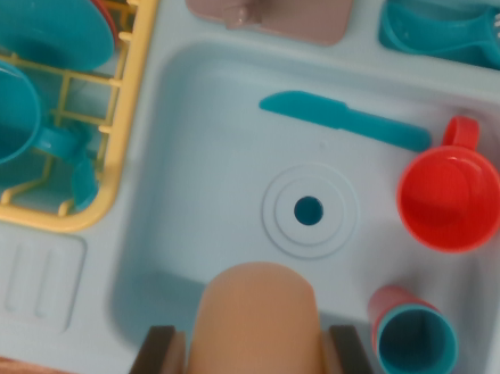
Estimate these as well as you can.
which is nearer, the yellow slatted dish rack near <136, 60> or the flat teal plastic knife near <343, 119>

the yellow slatted dish rack

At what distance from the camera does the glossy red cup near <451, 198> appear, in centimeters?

42.3 centimeters

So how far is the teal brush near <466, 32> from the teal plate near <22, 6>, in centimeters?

24.5 centimeters

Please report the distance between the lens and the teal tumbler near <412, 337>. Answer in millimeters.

419 millimeters

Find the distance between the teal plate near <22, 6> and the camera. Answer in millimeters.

389 millimeters

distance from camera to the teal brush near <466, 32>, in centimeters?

38.0 centimeters

